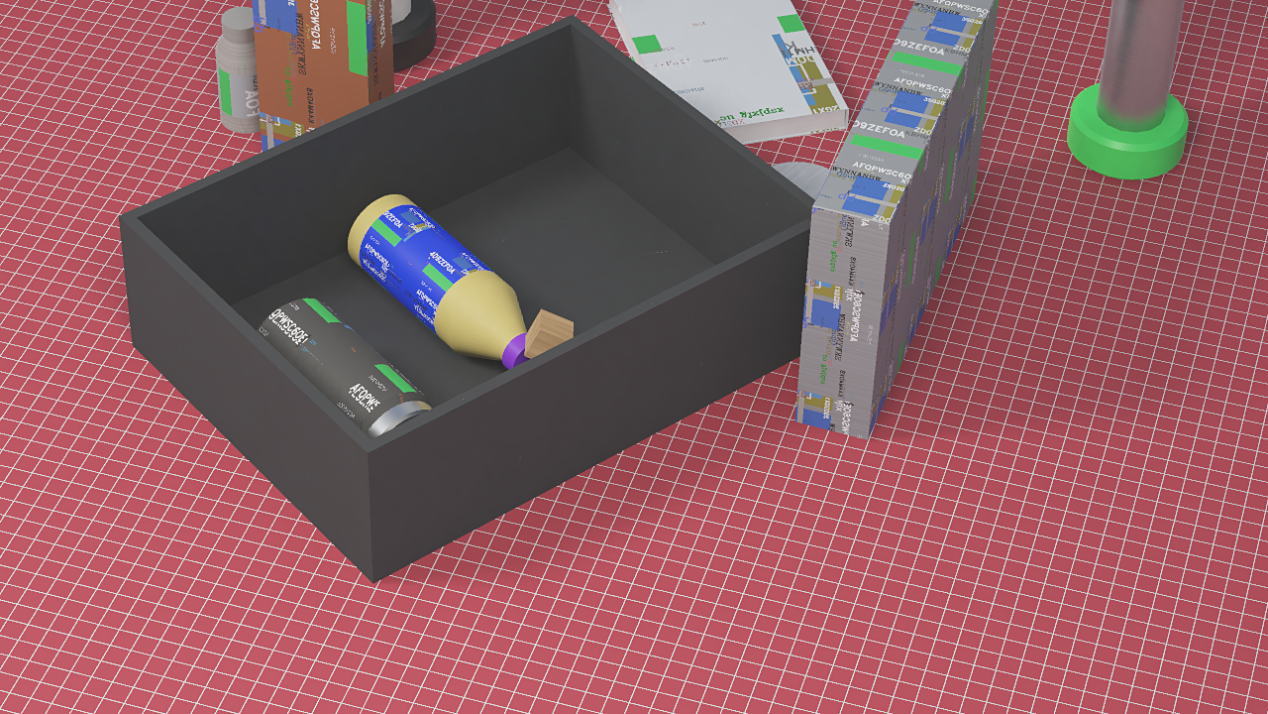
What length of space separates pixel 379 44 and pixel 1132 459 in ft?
2.073

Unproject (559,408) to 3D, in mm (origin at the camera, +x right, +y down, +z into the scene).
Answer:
(-50, 34, 2137)

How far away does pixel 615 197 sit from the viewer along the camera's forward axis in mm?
2417

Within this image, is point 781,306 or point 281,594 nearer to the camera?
point 281,594

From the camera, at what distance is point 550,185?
2426 mm

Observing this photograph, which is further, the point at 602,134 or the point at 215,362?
the point at 602,134

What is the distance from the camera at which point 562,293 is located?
2.332m

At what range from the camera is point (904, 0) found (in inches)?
103.35

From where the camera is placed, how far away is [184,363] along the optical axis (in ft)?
7.270

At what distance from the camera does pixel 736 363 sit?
2243mm

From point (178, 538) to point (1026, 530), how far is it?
22.67 inches

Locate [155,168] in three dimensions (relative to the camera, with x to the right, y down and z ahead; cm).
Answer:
(-36.8, -14.5, 243.4)

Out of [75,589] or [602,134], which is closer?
[75,589]

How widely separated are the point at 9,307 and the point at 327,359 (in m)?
0.286

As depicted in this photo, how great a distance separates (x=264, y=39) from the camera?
7.768 feet

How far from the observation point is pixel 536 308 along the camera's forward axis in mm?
2318

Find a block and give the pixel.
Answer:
(547, 333)

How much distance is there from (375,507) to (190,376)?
0.732 ft
